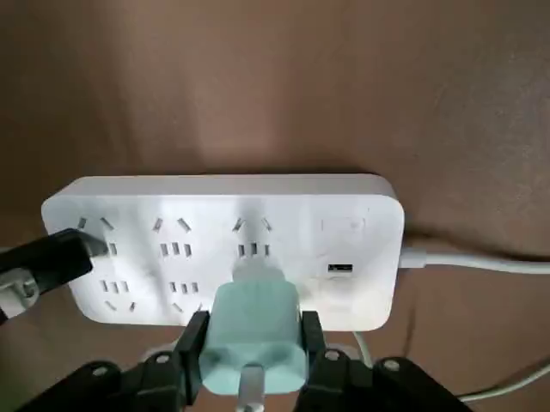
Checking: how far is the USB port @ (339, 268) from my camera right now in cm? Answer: around 17.0 centimeters
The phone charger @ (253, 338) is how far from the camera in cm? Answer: around 12.7 centimeters
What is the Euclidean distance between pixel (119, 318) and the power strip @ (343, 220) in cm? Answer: around 14.5 centimeters
